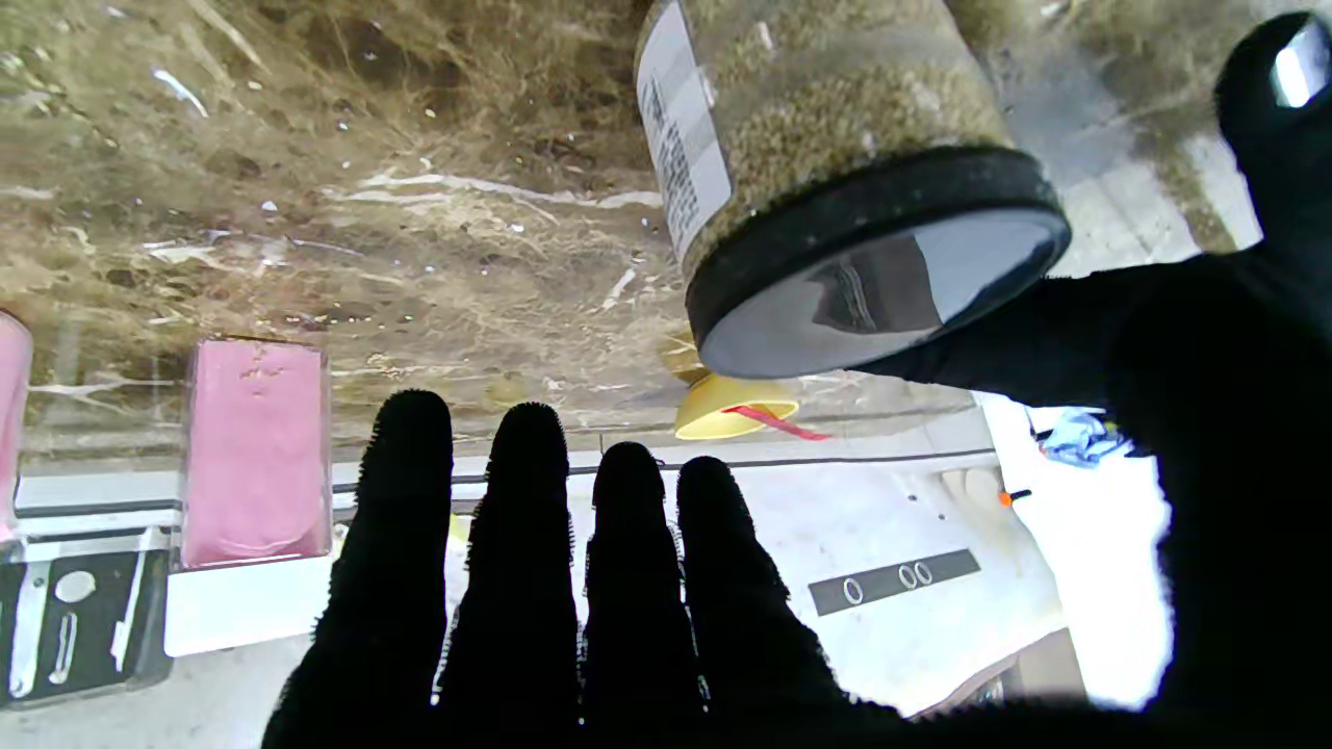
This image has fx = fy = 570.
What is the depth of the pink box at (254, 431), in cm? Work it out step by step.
True span ≈ 10.1 cm
Edge pixels: (254, 340), (254, 562)
Span in the image = 562 − 340 = 222 px
Distance from the camera = focal length × true span / span in the image = 570 × 10.1 / 222 = 25.9 cm
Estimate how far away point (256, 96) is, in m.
0.15
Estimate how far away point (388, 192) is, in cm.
19.4
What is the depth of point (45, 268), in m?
0.20
